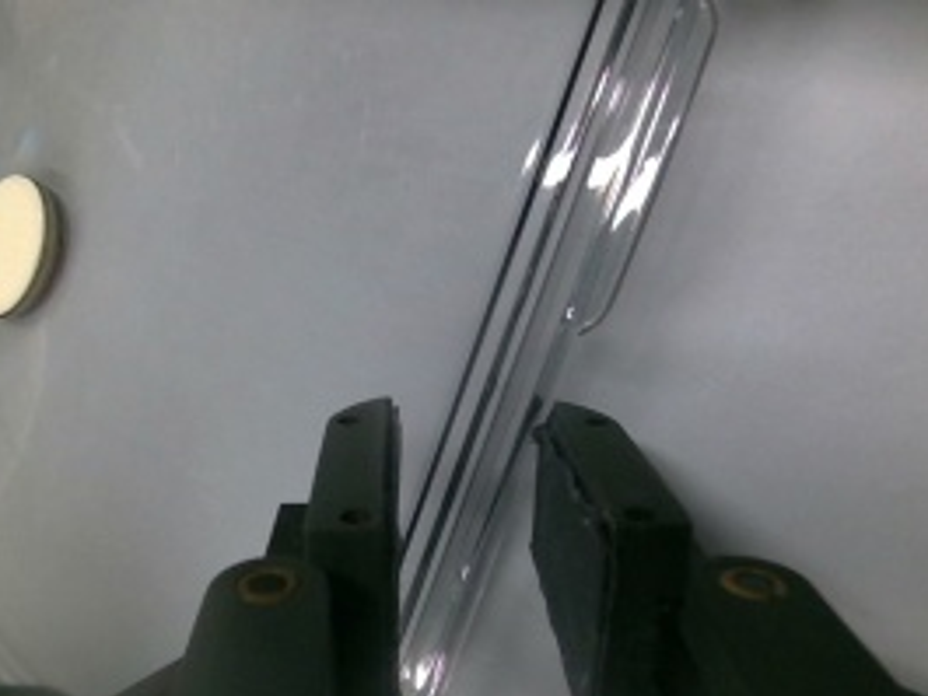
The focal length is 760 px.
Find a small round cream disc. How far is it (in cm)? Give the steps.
Pixel: (12, 232)
Opposite edges: (10, 176), (10, 313)
Size in pixels = 313 - 176 = 137 px
Actual size ~ 3.5 cm
Distance from the camera = focal length * actual size / size in pixels = 760 * 3.5 / 137 = 19.4 cm
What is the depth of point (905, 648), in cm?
8.4
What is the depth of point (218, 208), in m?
0.152
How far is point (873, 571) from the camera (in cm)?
8.6
